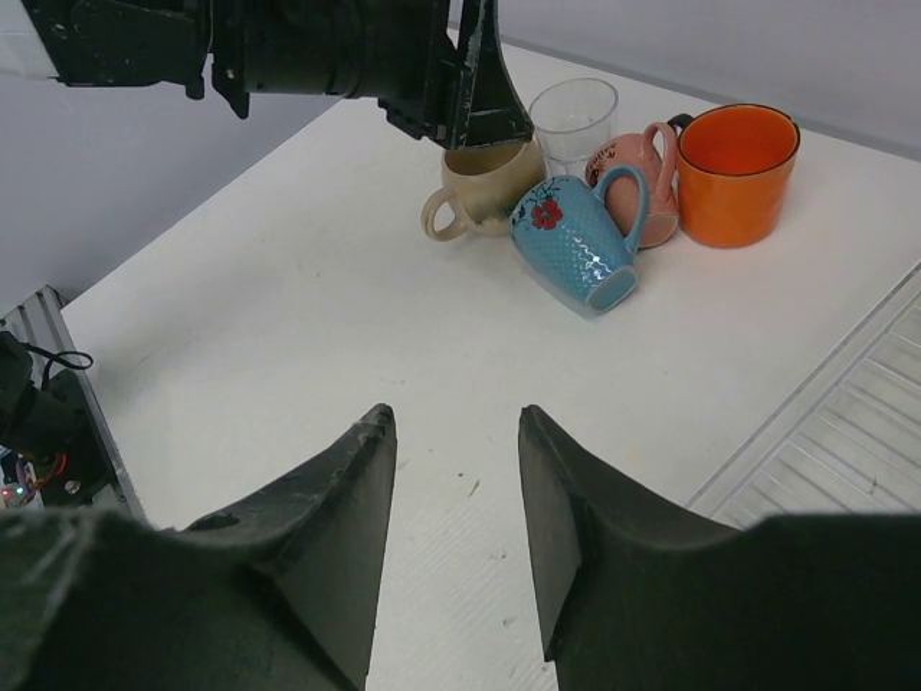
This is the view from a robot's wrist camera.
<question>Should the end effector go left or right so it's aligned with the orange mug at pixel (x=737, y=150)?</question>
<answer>right</answer>
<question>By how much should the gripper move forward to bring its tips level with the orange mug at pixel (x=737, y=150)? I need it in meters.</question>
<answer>0.356 meters</answer>
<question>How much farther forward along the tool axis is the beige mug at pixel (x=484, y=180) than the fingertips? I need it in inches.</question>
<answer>14.0 inches</answer>
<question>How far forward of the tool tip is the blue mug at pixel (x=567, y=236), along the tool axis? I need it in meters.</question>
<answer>0.277 meters</answer>
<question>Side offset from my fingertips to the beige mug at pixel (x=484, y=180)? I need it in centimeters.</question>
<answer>2.0 centimeters to the right</answer>
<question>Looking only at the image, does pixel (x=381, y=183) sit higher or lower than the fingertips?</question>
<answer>higher</answer>
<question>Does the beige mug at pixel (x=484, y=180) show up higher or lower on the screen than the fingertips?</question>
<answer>higher</answer>
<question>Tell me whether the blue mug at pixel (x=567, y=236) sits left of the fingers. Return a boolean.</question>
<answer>false</answer>
